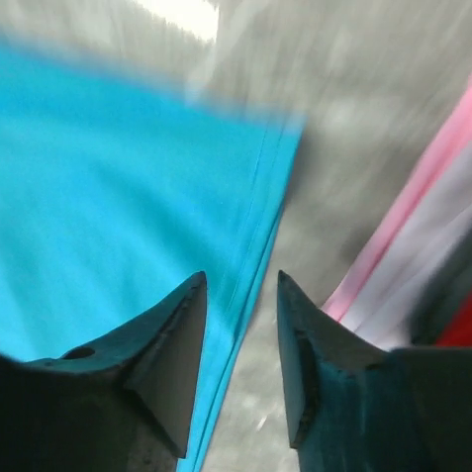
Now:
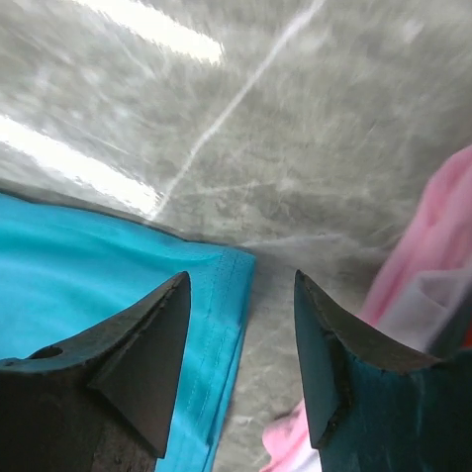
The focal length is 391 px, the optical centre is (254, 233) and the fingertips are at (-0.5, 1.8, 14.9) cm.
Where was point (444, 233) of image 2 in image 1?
out of view
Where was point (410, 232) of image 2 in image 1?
[465, 101]
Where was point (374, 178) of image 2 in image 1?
[438, 32]
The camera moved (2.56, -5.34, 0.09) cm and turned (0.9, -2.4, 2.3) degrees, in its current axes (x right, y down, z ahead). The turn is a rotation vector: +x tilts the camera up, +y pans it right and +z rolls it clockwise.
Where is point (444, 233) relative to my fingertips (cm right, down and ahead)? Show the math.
In image 1: out of view, so can't triangulate
Depth by eye ~ 15.9 cm
Right of the camera = (x - centre x) * depth / focal length = (444 - 254) * 15.9 / 391 = 7.7 cm
Down from the camera = (y - centre y) * depth / focal length = (233 - 233) * 15.9 / 391 = 0.0 cm
From the fingertips = (right, down, depth) - fingertips = (7.7, 0.0, 15.9) - (-0.5, 1.8, 14.9) = (8.2, -1.8, 1.0) cm
Between the fingers? no
